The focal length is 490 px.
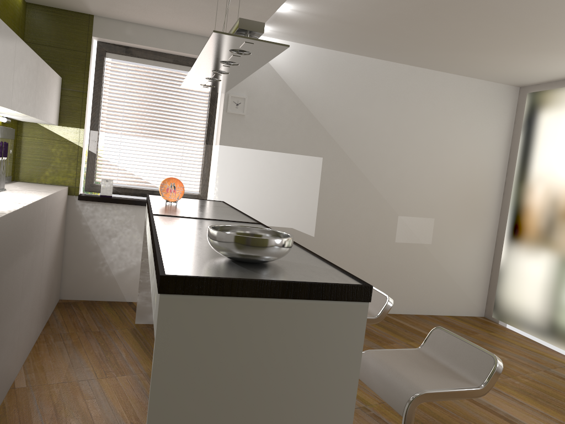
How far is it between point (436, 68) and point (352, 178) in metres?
1.50

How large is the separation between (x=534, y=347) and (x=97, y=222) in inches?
177

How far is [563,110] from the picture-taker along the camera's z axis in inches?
199

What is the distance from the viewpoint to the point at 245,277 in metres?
1.49

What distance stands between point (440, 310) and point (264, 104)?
3.13 metres

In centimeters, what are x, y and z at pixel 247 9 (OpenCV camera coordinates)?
(-27, -156, 377)

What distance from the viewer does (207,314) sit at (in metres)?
1.42

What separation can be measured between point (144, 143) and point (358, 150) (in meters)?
2.22

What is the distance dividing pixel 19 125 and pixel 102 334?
2056mm

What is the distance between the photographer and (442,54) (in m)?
4.73

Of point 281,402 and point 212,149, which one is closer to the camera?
point 281,402

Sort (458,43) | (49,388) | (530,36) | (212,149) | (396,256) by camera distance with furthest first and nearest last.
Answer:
(396,256) → (212,149) → (458,43) → (530,36) → (49,388)

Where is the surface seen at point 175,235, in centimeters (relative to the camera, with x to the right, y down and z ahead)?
(-47, 10, 214)

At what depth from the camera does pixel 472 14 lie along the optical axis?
356cm

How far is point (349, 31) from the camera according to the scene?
4.33 metres

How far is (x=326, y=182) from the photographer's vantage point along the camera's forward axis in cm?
517

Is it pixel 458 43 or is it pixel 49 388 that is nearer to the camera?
pixel 49 388

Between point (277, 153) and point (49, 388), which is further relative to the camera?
point (277, 153)

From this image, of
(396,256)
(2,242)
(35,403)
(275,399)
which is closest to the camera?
(275,399)

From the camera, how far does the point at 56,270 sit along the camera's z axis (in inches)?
170

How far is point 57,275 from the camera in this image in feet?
14.4

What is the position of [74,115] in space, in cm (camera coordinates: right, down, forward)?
(-192, -89, 452)

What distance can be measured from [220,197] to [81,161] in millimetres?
1343
